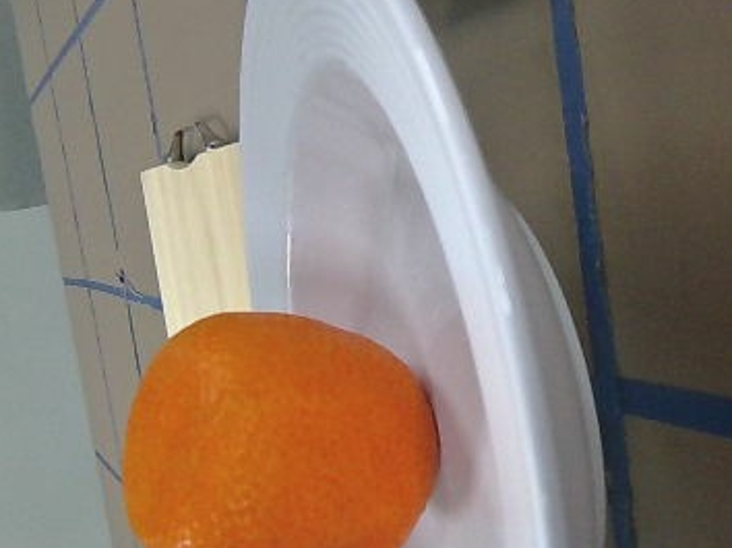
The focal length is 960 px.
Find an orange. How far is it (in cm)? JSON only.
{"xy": [282, 433], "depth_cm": 19.7}
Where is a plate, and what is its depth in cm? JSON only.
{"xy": [383, 234], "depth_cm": 25.1}
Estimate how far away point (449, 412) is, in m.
0.24
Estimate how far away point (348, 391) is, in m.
0.21
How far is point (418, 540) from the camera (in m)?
0.25
